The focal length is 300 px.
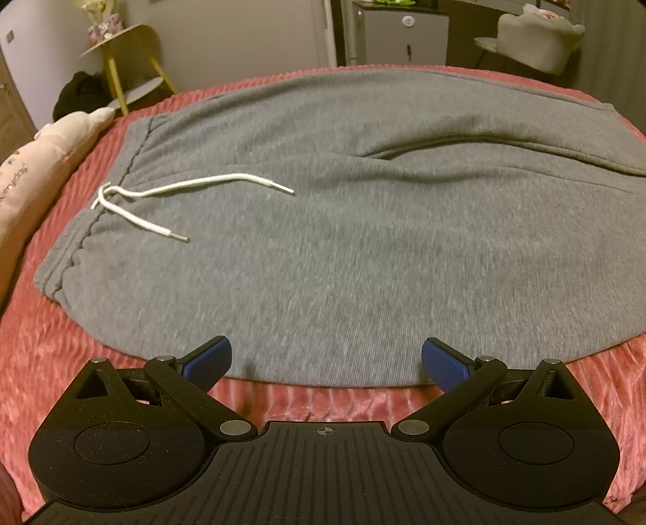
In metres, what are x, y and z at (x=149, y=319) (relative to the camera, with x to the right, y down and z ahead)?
(-0.126, 0.037, 0.196)

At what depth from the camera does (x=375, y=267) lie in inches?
8.23

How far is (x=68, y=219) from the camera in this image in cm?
33.3

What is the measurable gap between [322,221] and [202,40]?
6.182ft

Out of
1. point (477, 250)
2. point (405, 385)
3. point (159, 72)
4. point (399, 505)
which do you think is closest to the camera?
point (399, 505)

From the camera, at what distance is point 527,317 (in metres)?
0.174

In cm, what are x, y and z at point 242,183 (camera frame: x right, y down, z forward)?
(-7.4, -7.8, 26.6)

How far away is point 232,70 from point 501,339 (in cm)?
199.4

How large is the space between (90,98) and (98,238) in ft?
5.707

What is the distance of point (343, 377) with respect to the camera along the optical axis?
0.167m

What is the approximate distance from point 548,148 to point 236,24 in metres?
1.827

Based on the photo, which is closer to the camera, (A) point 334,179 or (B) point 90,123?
(A) point 334,179

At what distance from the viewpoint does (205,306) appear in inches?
7.89

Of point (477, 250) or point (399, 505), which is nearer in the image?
point (399, 505)

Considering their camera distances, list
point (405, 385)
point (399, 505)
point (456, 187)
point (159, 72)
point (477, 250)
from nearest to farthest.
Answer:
point (399, 505) → point (405, 385) → point (477, 250) → point (456, 187) → point (159, 72)

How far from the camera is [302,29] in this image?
1.381 meters

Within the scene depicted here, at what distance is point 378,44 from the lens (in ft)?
3.775

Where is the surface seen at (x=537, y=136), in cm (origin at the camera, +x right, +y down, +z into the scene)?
(26.1, -16.1, 27.7)

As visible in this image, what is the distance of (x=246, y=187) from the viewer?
26.3 centimetres

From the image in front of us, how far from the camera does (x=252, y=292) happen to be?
8.06 inches

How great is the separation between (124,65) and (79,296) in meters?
1.999

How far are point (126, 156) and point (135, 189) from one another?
4.71 inches

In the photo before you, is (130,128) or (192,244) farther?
(130,128)
